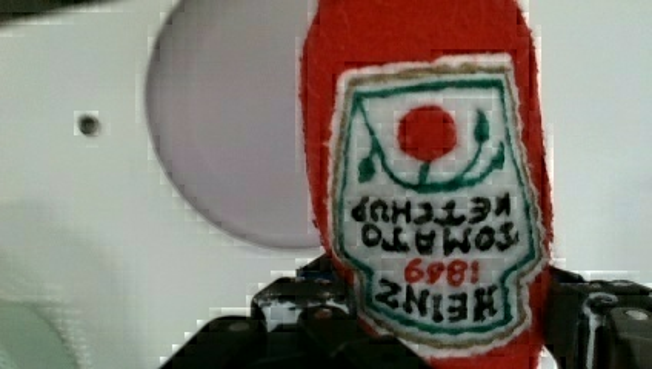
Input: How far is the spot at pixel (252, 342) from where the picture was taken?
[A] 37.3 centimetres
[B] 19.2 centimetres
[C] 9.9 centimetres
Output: [C]
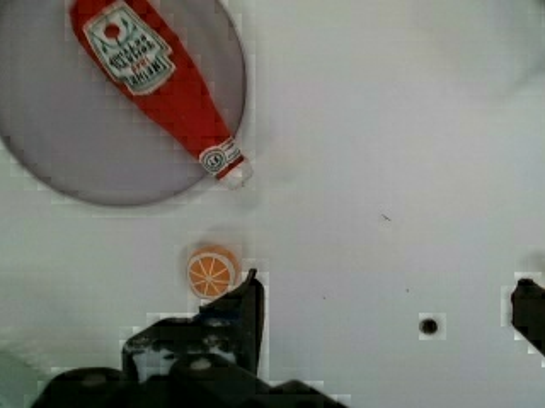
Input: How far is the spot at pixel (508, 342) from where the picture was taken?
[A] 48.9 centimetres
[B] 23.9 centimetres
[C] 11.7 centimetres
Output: [A]
